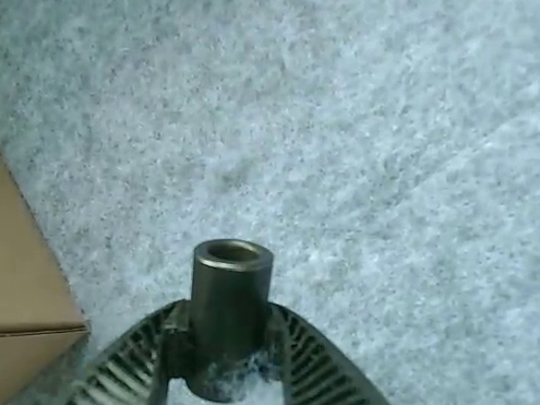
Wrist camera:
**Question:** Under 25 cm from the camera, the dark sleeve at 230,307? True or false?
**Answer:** True

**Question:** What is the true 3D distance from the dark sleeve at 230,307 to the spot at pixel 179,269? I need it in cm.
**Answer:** ~6.9 cm

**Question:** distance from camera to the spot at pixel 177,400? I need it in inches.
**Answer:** ~6.4 in

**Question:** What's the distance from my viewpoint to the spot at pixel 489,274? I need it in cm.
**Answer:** ~13.8 cm

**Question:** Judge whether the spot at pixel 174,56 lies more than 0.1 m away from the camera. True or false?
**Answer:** True

